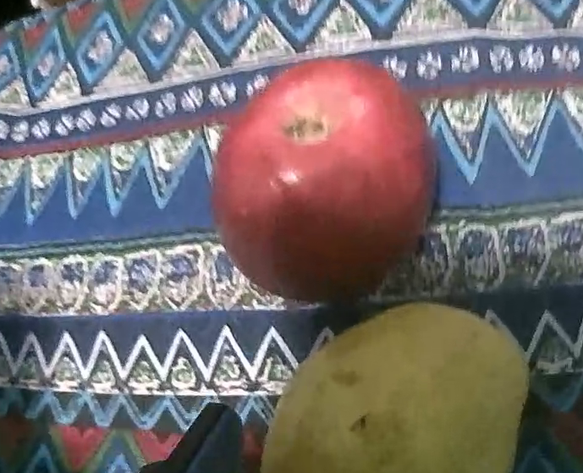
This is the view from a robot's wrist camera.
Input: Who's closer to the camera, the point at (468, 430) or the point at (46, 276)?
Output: point at (468, 430)
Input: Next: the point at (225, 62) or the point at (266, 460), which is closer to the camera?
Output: point at (266, 460)
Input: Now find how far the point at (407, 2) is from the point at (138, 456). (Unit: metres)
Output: 0.206
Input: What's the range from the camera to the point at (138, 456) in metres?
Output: 0.174
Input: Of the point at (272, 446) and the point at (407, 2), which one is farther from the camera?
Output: point at (407, 2)
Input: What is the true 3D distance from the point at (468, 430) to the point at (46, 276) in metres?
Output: 0.183
